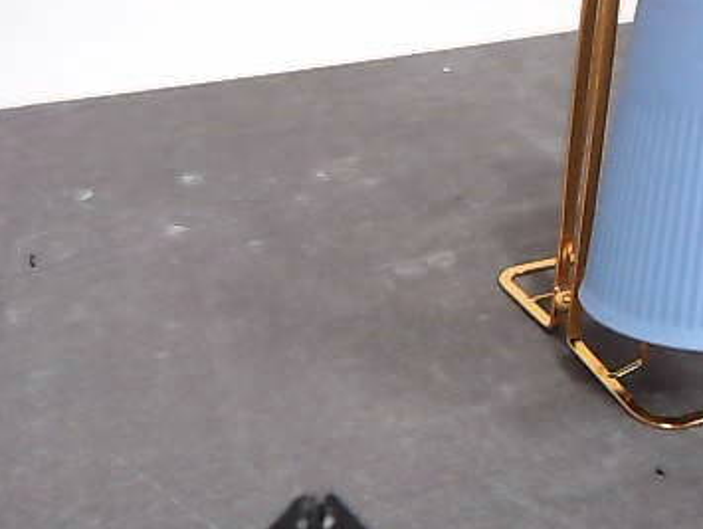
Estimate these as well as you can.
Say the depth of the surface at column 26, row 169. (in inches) roughly 22.8 inches
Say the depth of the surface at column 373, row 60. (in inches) roughly 29.6 inches
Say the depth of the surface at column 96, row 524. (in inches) roughly 11.5 inches
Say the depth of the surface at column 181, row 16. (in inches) roughly 27.7 inches
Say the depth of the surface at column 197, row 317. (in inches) roughly 16.1 inches
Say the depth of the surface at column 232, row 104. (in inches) roughly 26.5 inches
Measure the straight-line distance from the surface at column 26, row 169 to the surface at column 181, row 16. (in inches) roughly 7.6 inches
